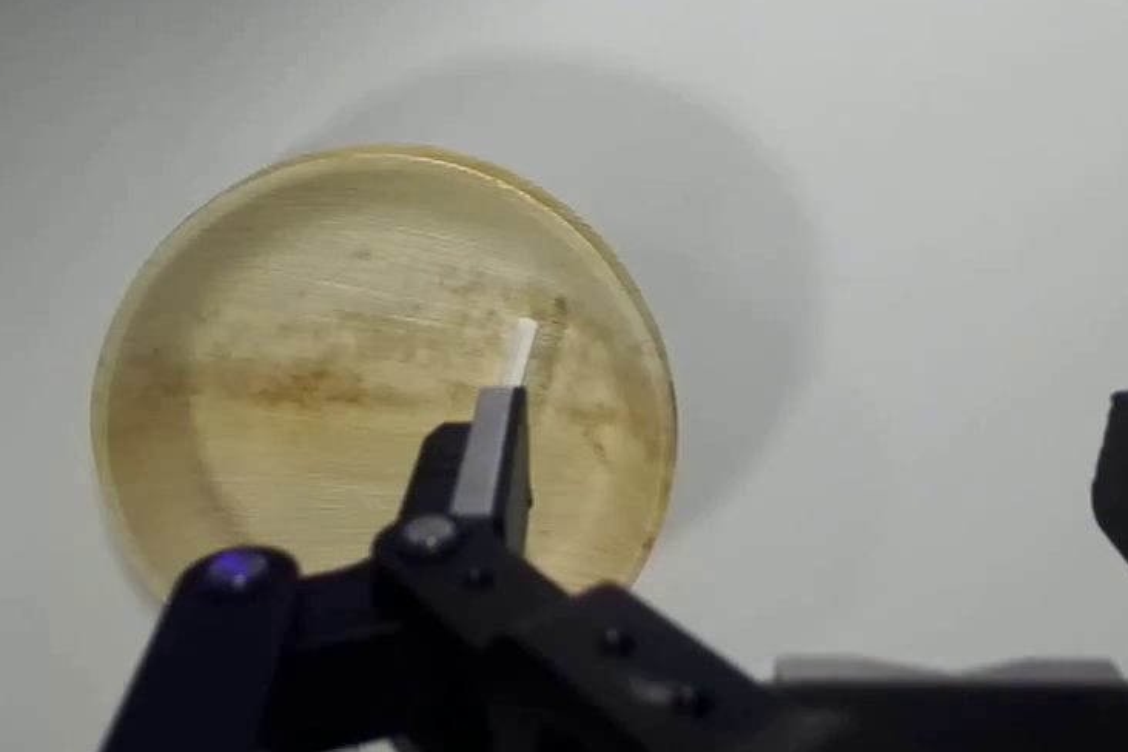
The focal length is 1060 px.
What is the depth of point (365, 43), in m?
0.462
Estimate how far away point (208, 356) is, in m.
0.465
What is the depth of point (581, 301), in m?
0.461
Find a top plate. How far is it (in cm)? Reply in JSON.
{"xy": [318, 312], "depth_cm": 46.5}
